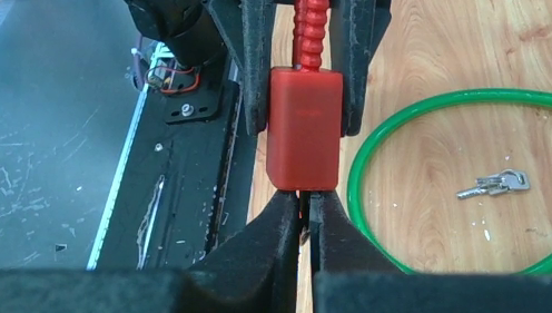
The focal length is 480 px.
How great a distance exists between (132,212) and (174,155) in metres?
0.071

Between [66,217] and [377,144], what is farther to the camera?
[66,217]

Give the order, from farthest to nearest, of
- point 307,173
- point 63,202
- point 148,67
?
point 148,67
point 63,202
point 307,173

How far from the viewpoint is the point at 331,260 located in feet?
0.276

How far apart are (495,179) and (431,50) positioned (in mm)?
160

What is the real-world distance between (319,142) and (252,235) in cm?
3.4

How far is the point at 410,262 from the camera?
37.7 centimetres

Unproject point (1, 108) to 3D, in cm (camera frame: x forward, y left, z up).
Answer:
(70.1, 37.6, 6.8)

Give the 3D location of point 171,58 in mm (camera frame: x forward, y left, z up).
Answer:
(595, 125, 120)

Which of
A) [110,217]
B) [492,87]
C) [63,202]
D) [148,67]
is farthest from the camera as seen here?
[148,67]

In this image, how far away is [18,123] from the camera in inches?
26.28

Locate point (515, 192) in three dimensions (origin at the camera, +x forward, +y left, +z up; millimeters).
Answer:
(369, -194, -29)

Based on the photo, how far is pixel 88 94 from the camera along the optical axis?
25.29 inches

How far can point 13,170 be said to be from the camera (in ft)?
2.034

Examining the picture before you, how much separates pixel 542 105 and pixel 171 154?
372mm

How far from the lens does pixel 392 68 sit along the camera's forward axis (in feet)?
1.568

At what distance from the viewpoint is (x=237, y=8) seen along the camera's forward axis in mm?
177

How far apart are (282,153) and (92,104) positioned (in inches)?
22.02

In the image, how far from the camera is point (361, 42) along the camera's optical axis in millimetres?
126

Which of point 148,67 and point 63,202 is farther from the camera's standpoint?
point 148,67

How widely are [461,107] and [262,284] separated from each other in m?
0.400

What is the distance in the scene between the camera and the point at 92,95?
63.9 cm

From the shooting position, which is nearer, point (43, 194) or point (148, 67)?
point (43, 194)
